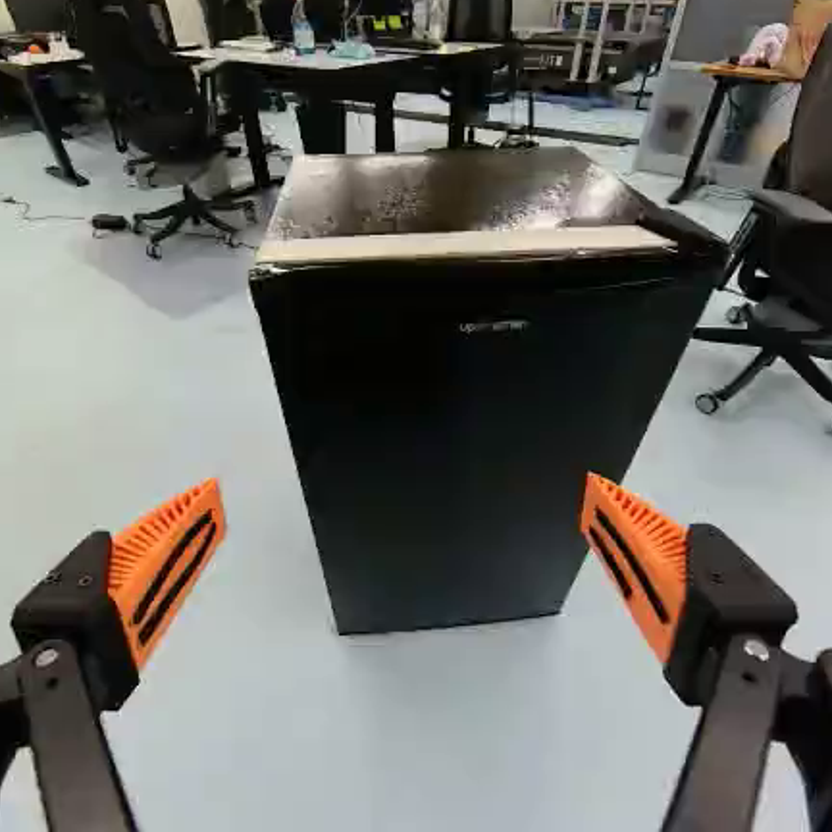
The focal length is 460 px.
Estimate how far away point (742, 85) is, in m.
2.663
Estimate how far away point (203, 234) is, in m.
2.539
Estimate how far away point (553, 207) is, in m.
0.552
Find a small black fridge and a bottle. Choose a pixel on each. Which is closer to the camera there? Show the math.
Small black fridge: pixel (474, 418), depth ≈ 55.4 cm
Bottle: pixel (303, 22), depth ≈ 202.6 cm
Compare the depths: 55.4 < 202.6
Answer: small black fridge
